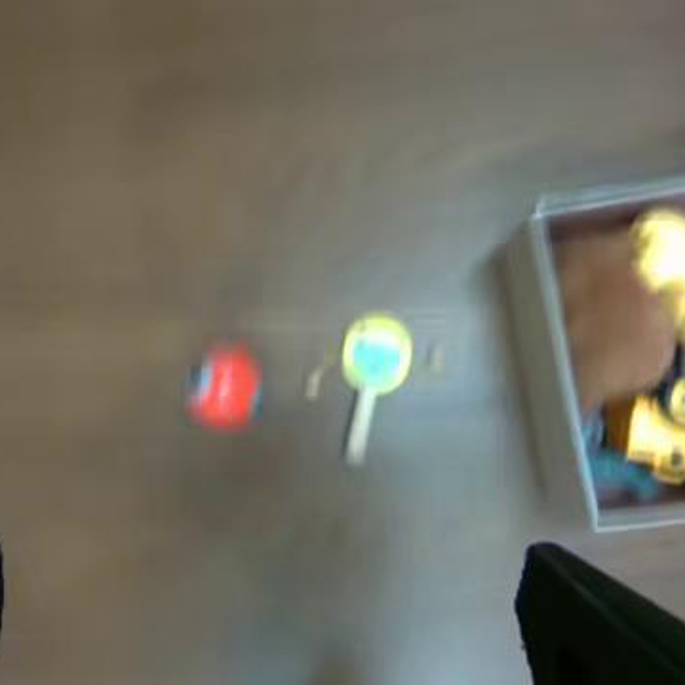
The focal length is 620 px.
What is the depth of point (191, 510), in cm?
47.3
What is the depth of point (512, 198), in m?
0.458
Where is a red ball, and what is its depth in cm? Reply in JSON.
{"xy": [227, 389], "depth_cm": 44.8}
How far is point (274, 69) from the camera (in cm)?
49.2
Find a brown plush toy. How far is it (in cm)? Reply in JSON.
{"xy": [619, 324], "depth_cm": 36.7}
